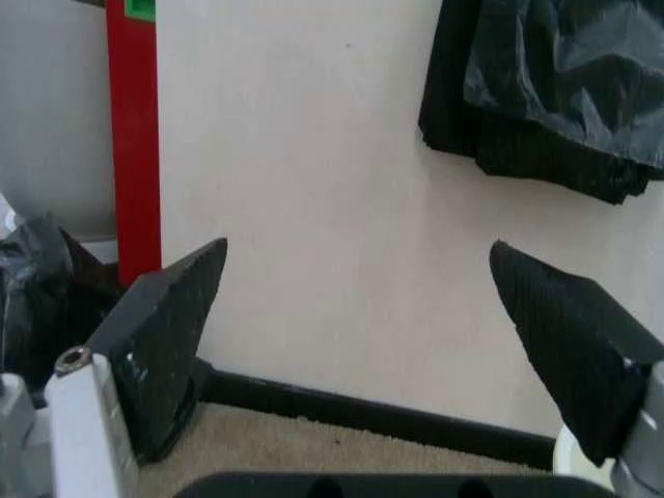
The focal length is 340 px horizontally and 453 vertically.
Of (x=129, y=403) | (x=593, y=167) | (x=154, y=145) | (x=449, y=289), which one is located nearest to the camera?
(x=129, y=403)

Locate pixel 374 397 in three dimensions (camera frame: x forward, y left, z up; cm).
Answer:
(62.0, -7.7, -19.9)

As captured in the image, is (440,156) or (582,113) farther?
(440,156)

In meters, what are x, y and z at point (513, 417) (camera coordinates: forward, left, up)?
(0.618, -0.331, -0.226)

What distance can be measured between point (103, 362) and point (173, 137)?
20.04 inches

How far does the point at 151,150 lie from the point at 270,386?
40.7 centimetres

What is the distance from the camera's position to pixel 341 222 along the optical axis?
21.14 inches

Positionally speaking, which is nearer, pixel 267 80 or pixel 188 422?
pixel 267 80

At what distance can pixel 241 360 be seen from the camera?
24.17 inches

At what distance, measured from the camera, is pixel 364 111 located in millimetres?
491

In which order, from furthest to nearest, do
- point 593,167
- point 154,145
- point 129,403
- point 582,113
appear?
point 154,145
point 593,167
point 582,113
point 129,403

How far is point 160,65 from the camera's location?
1.612ft

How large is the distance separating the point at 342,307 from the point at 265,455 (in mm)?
226

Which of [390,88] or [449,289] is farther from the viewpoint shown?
[449,289]

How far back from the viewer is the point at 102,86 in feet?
2.265

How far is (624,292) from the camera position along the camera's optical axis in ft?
1.777

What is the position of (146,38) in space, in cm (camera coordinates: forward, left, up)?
(60.4, 33.7, 29.2)

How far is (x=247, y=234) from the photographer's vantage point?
21.69 inches

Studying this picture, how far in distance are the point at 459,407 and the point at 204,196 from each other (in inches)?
20.60

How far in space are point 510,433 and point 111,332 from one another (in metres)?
0.704

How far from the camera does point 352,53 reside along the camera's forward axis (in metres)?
0.472

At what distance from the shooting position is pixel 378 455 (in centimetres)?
59.8

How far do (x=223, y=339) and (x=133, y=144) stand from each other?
13.32 inches
